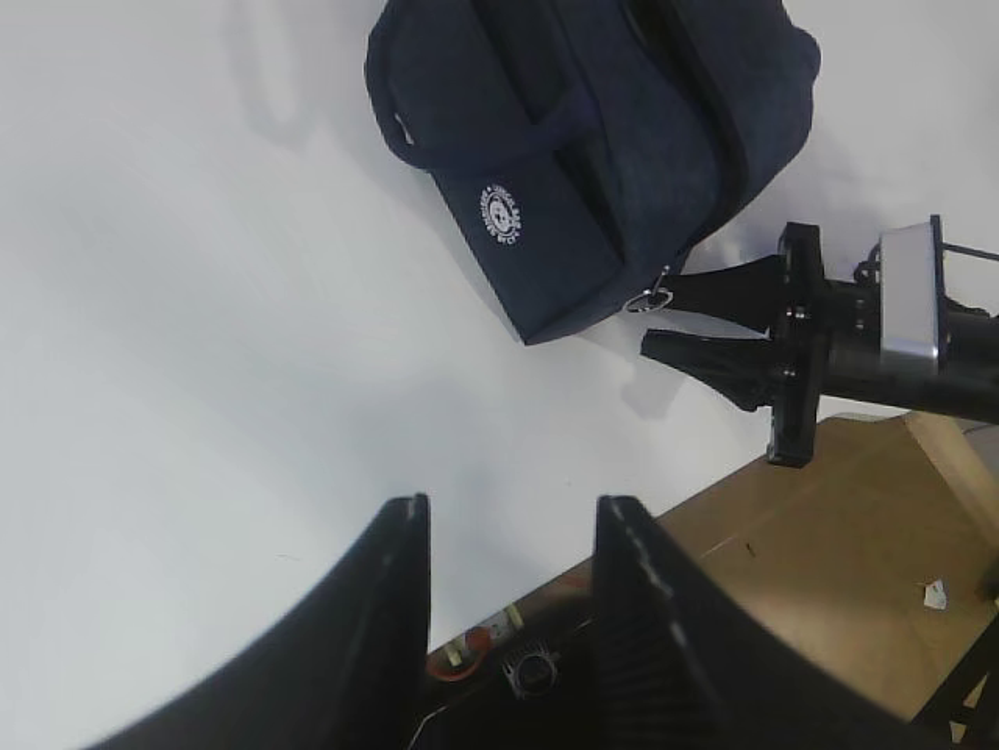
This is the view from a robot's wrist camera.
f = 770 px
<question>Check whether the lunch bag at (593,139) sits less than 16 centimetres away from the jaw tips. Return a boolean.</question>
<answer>False</answer>
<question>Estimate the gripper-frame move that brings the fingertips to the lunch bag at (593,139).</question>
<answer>Right: 3.5 centimetres, up: 4.3 centimetres, forward: 22.9 centimetres</answer>
